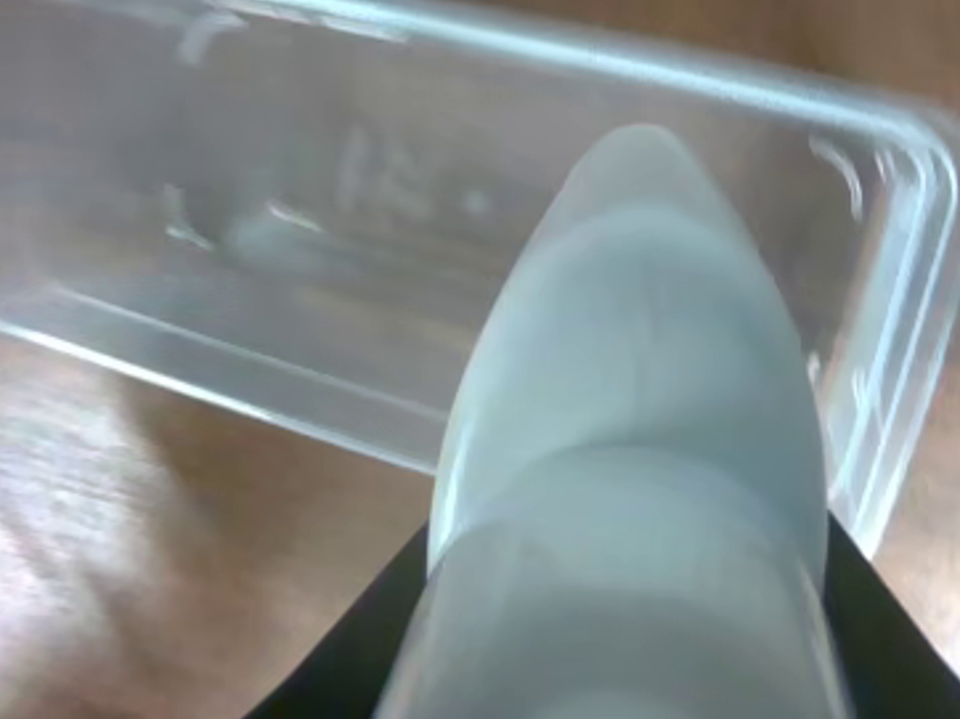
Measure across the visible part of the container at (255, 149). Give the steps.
True span ~ 19.2 cm
Opposite edges: (385, 458), (474, 10)
Span in the image = sqrt((474 - 385)**2 + (458 - 10)**2) = 457 px
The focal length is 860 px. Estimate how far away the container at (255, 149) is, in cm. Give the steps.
Distance from the camera = focal length * true span / span in the image = 860 * 19.2 / 457 = 36.1 cm
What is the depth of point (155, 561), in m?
0.41
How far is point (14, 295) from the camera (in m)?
0.41
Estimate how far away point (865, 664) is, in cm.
6.3
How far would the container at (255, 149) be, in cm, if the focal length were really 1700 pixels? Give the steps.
Distance from the camera = focal length * true span / span in the image = 1700 * 19.2 / 457 = 71.4 cm
